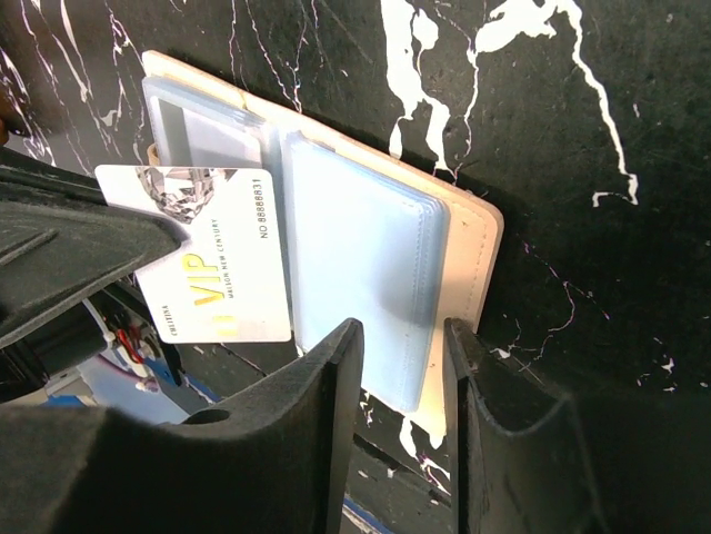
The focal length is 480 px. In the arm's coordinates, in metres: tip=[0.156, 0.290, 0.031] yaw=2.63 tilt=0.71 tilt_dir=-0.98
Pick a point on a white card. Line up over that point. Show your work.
White card: pixel (213, 288)
Going straight down, the gripper lands at: (415, 316)
Error right in the image ~ -0.082 m
Error up in the image ~ -0.012 m, after correcting for the viewing angle (in raw pixels, the point is above the landing spot)
Image right, in the arm's axes = (cos(yaw), sin(yaw)) = (cos(2.63), sin(2.63)) = (-0.872, 0.490)
Image up, in the arm's axes = (-sin(yaw), cos(yaw)) = (-0.490, -0.872)
Move = error right * image right + error up * image up = -0.082 * (-0.872, 0.490) + (-0.012) * (-0.490, -0.872) = (0.077, -0.030) m
Goal = tip + move = (0.156, 0.290) + (0.077, -0.030) = (0.233, 0.260) m
Distance to move = sqrt(0.077**2 + (-0.030)**2) = 0.083 m
Lined up before moving (within 0.02 m)? 0.083 >= 0.02, so no
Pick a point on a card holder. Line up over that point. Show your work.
Card holder: pixel (367, 225)
Going straight down, the gripper lands at: (415, 316)
Error right in the image ~ -0.019 m
Error up in the image ~ 0.027 m
Image right, in the arm's axes = (cos(yaw), sin(yaw)) = (cos(2.63), sin(2.63)) = (-0.872, 0.490)
Image up, in the arm's axes = (-sin(yaw), cos(yaw)) = (-0.490, -0.872)
Move = error right * image right + error up * image up = -0.019 * (-0.872, 0.490) + 0.027 * (-0.490, -0.872) = (0.003, -0.033) m
Goal = tip + move = (0.156, 0.290) + (0.003, -0.033) = (0.159, 0.257) m
Distance to move = sqrt(0.003**2 + (-0.033)**2) = 0.033 m
Lined up before moving (within 0.02 m)? 0.033 >= 0.02, so no
